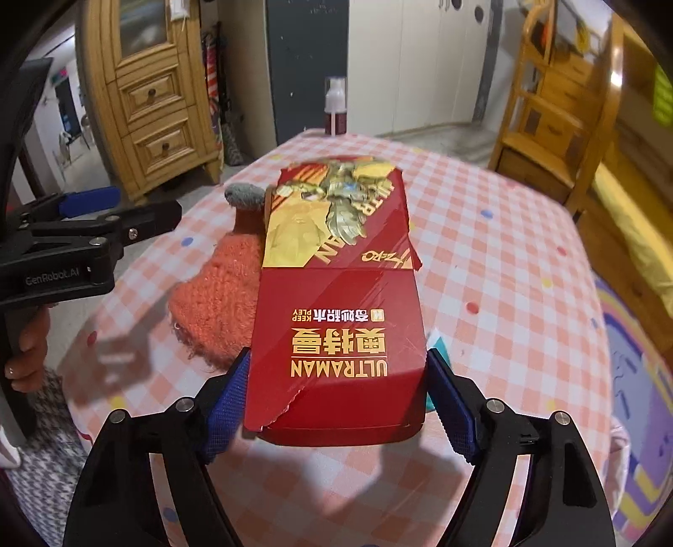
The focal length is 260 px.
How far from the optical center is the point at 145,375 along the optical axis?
0.406 ft

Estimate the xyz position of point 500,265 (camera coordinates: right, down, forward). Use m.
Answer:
(0.134, -0.017, 0.186)

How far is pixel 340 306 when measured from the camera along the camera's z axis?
0.399 feet

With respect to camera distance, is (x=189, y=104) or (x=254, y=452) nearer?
(x=254, y=452)

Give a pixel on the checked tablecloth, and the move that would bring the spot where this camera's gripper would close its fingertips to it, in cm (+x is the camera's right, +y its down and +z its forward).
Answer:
[505, 261], offset (14.1, -5.8, 6.1)

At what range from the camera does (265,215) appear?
6.01 inches

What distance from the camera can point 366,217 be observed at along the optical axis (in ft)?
0.49

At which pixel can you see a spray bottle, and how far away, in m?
(335, 107), 0.306 m

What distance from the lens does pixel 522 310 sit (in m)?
0.16

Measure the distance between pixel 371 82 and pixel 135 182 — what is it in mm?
1170

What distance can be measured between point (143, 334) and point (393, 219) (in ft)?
0.61

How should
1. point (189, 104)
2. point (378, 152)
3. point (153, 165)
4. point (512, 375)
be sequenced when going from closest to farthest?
1. point (512, 375)
2. point (378, 152)
3. point (189, 104)
4. point (153, 165)

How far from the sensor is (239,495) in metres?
0.09

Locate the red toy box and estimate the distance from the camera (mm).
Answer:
(337, 320), 118 mm

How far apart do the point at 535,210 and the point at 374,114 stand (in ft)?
4.01

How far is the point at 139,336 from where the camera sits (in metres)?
0.14

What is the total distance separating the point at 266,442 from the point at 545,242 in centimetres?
30.2

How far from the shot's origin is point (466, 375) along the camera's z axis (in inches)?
5.17

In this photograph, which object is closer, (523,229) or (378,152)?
(523,229)

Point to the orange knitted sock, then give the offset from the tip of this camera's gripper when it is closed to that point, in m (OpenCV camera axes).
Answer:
(219, 295), offset (-0.070, -0.032, 0.007)

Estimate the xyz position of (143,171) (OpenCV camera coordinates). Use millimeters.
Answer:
(-786, -462, 741)
